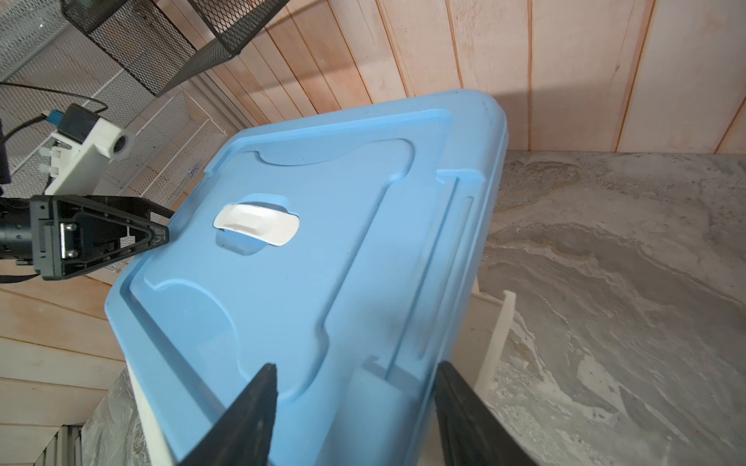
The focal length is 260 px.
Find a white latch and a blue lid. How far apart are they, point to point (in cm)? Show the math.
White latch: at (265, 224), depth ~ 20.3 cm
Blue lid: at (343, 305), depth ~ 12.9 cm
Offset across the image ~ 7.4 cm
Depth offset = 20.3 - 12.9 = 7.4 cm
Distance = sqrt(offset across the image**2 + depth offset**2) = sqrt(7.4**2 + 7.4**2) = 10.5 cm
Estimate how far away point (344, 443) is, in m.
0.094
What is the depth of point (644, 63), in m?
0.213
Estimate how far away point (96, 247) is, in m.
0.238
